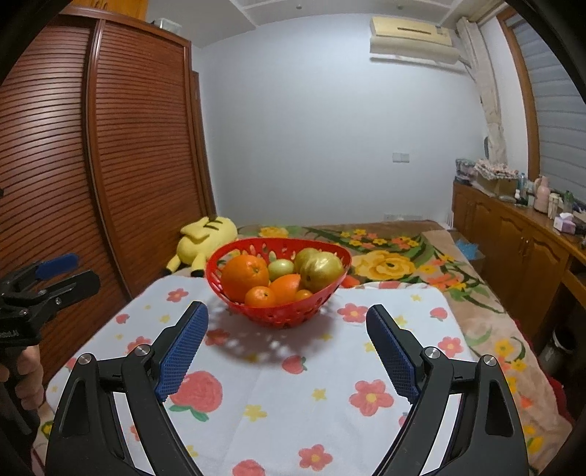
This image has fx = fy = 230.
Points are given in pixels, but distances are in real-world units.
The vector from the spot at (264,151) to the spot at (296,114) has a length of 19 inches.
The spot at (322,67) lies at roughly 64 inches from the camera.
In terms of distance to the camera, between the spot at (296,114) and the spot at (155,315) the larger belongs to the spot at (296,114).
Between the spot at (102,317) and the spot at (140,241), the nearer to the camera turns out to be the spot at (102,317).
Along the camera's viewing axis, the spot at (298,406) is 9 inches out.
